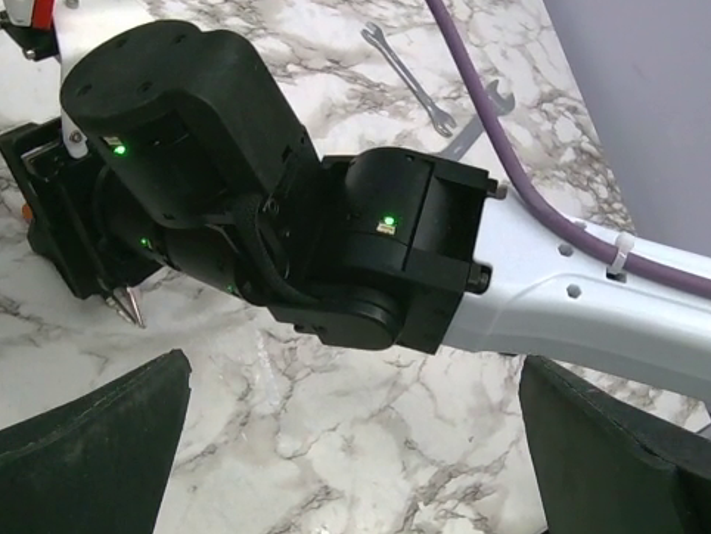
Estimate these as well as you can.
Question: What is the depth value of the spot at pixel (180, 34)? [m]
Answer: Approximately 0.218 m.

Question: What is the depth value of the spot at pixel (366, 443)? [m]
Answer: Approximately 0.469 m.

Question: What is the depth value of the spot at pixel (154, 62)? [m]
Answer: Approximately 0.211 m.

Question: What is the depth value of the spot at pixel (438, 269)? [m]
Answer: Approximately 0.225 m.

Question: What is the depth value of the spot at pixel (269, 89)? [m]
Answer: Approximately 0.226 m.

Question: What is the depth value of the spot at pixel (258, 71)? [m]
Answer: Approximately 0.220 m.

